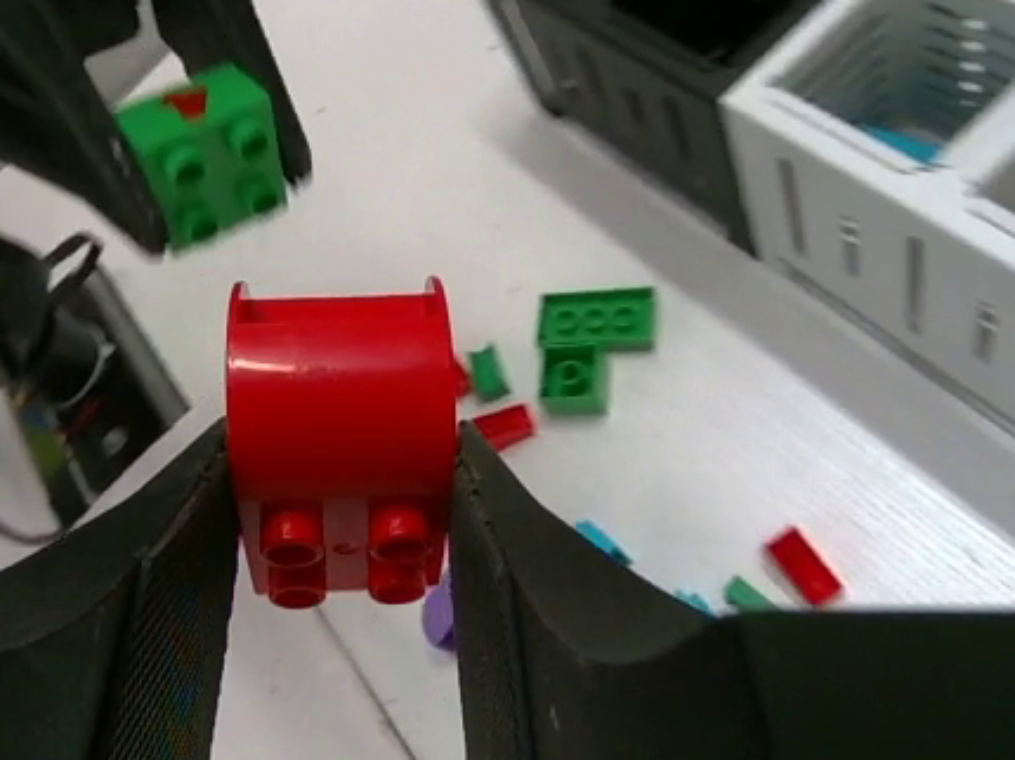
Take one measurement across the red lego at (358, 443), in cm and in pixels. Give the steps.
True size ≈ 3.1 cm
Endpoints: (230, 448), (456, 440)
Apparent size = √((456 - 230)² + (448 - 440)²) = 226 px
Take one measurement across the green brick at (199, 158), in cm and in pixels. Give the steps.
True size ≈ 3.1 cm
Endpoints: (148, 181), (274, 126)
Apparent size = √((274 - 148)² + (181 - 126)²) = 137 px
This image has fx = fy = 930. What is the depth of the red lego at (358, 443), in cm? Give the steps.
Depth = focal length · true size / apparent size = 930 · 3.1 / 226 = 12.8 cm
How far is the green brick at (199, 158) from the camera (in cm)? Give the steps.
Depth = focal length · true size / apparent size = 930 · 3.1 / 137 = 21.0 cm
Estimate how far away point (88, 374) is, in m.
0.651
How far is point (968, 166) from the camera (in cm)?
32.3
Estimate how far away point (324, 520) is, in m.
0.137
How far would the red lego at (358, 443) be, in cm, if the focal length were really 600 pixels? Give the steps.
Depth = focal length · true size / apparent size = 600 · 3.1 / 226 = 8.2 cm
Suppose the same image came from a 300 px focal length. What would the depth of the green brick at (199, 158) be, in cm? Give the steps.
Depth = focal length · true size / apparent size = 300 · 3.1 / 137 = 6.8 cm
